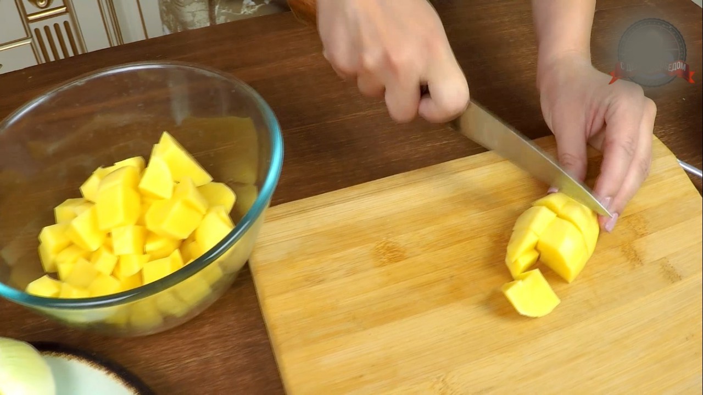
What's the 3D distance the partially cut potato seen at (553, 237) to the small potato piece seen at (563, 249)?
1.1 centimetres
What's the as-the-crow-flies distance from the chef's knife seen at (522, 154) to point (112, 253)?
27.9 centimetres
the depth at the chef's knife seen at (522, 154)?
50.2 centimetres
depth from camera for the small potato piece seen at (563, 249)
46.9 centimetres
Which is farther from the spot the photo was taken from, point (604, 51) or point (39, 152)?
point (604, 51)
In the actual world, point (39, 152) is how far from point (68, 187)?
3.1 centimetres
